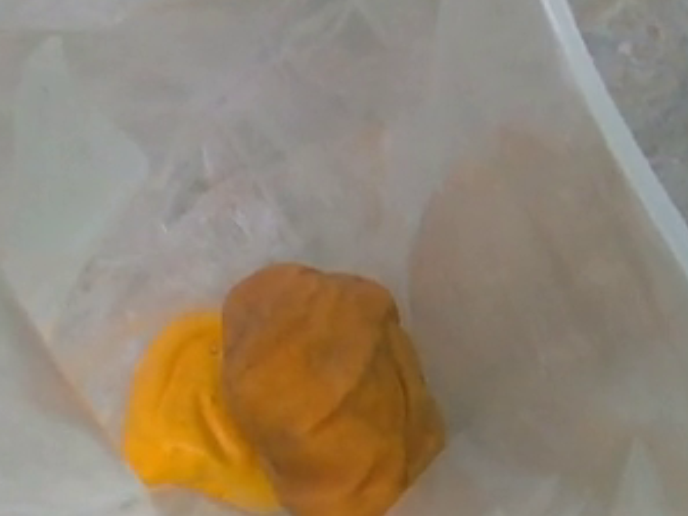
**Question:** Which is closest to the camera between pixel x=448, y=350 and pixel x=330, y=75?
**Answer:** Pixel x=448, y=350.

**Question:** How far away from the viewer does pixel x=517, y=133 sit?
**Answer:** 368 millimeters.

**Question:** Distance, pixel x=330, y=75 to pixel x=448, y=350?
**Answer:** 147 millimeters.

**Question:** How far does the camera sit from pixel x=151, y=223?
**Answer:** 434 millimeters.

